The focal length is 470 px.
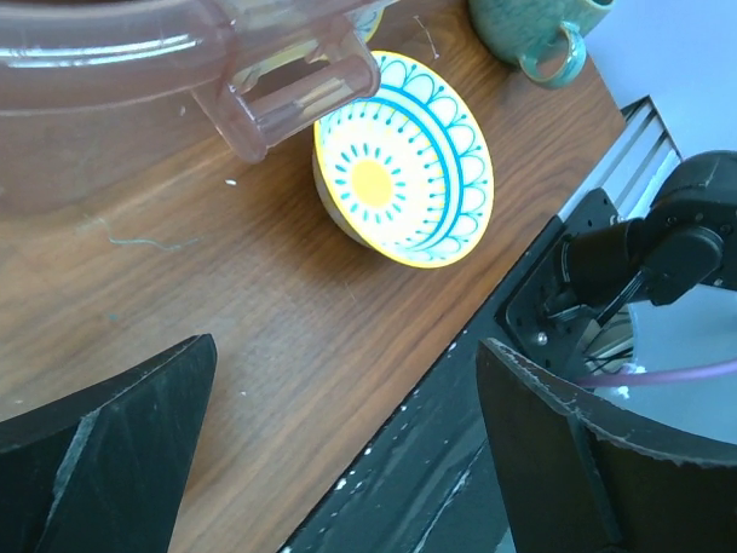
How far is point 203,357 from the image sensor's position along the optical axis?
140mm

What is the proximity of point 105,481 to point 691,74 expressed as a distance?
25.22 inches

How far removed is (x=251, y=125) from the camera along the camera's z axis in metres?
0.106

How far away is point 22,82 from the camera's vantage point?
7.4 centimetres

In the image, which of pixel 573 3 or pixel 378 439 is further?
pixel 573 3

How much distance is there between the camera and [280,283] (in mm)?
259

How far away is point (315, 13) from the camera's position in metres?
0.110

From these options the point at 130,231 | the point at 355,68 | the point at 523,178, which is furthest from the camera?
the point at 523,178

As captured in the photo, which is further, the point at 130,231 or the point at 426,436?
the point at 426,436

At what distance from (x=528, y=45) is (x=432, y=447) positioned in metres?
0.315

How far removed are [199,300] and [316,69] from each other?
0.148m

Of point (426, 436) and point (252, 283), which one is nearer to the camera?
point (252, 283)

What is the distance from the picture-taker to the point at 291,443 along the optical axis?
0.801ft

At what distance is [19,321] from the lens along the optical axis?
0.193 metres

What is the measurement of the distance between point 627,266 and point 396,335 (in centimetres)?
17.3

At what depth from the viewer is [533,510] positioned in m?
0.100

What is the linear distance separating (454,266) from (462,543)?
176mm

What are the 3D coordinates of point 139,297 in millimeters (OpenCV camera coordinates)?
(-107, 10, 219)

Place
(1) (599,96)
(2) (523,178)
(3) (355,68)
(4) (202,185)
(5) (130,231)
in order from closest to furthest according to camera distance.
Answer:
(3) (355,68) → (5) (130,231) → (4) (202,185) → (2) (523,178) → (1) (599,96)

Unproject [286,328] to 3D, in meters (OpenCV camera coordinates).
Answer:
(-0.045, 0.028, 0.255)

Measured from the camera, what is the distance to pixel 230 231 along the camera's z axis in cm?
24.9

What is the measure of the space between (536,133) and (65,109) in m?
0.408

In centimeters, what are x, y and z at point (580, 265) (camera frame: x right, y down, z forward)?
(16.3, -0.8, 36.2)
